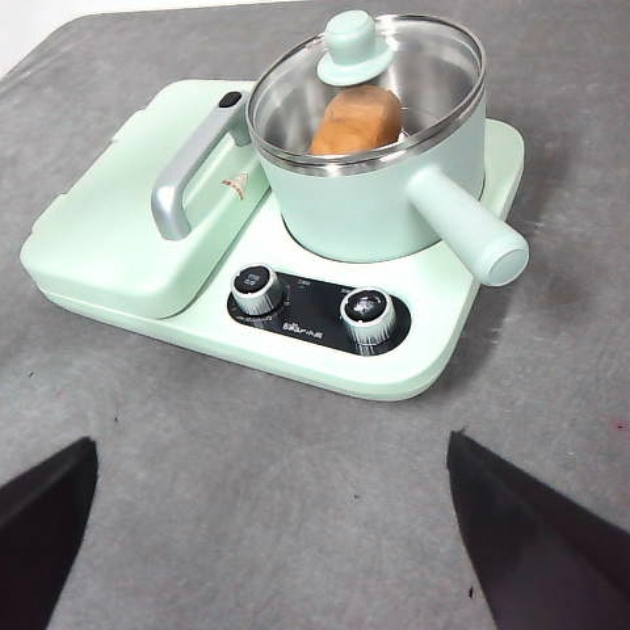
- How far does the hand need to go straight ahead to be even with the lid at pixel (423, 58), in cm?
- The lid at pixel (423, 58): 33.1 centimeters.
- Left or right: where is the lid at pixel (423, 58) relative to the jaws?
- Right!
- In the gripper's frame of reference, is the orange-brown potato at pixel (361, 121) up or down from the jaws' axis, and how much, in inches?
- Shift 1.9 inches up.
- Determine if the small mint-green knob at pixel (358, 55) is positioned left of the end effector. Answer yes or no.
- No.
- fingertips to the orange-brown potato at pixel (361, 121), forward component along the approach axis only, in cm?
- About 29.2 centimeters along the axis.
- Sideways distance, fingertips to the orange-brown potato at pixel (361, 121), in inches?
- Probably 2.2 inches right.
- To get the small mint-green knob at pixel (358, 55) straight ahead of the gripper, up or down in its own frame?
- Move the gripper up.
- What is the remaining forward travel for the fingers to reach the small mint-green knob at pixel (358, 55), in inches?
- Looks like 11.2 inches.
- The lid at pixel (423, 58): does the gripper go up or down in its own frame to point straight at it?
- The gripper should go up.
